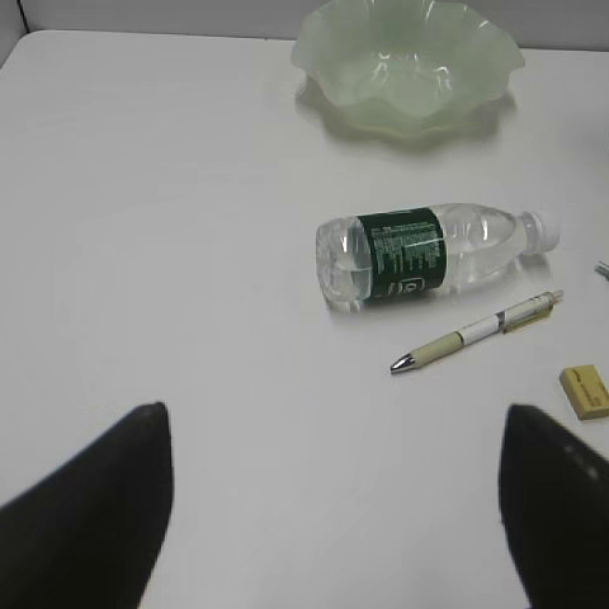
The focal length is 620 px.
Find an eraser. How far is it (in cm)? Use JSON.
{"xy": [589, 396], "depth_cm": 39.5}
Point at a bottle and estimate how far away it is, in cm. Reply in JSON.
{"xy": [442, 246], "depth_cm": 42.2}
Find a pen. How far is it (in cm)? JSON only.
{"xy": [536, 307], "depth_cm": 44.5}
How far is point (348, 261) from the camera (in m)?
0.413
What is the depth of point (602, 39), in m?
0.703
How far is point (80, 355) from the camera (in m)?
0.411
